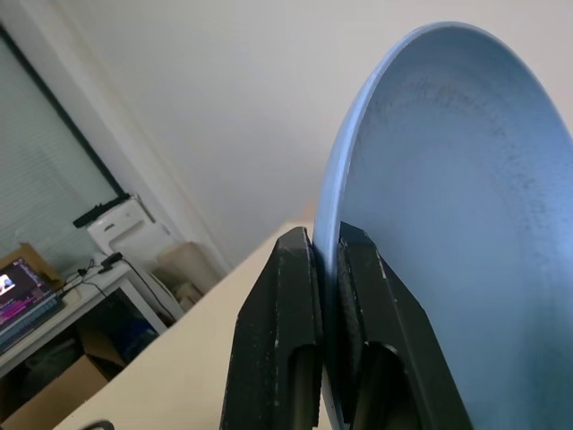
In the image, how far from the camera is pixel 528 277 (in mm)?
176

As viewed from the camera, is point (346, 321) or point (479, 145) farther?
point (479, 145)

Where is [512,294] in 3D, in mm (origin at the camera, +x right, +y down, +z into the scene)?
(112, 39, 170)

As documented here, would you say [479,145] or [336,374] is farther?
[479,145]

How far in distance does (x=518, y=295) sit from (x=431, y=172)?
0.275ft

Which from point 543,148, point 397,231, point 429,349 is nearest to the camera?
point 429,349

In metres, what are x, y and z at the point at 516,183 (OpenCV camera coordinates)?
(0.119, -0.016, 0.178)

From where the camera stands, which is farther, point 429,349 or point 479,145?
point 479,145

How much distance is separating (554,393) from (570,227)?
0.082 m

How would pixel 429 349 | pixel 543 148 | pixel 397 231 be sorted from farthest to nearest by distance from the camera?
pixel 543 148 → pixel 397 231 → pixel 429 349

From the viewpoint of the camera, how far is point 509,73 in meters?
0.156

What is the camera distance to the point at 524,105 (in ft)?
0.547

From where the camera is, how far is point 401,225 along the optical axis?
12.9 cm

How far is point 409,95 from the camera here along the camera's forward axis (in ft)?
0.420

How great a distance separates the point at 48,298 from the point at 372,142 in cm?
153.2

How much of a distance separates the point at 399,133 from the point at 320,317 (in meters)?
0.088

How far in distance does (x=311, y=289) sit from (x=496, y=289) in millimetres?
140

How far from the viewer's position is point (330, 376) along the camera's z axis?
71mm

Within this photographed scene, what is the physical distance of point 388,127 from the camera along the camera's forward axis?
124mm

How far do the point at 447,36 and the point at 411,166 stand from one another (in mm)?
47

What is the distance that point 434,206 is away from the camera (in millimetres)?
143

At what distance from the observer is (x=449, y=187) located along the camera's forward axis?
151mm

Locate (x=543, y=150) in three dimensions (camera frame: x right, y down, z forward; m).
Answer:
(0.132, -0.032, 0.177)
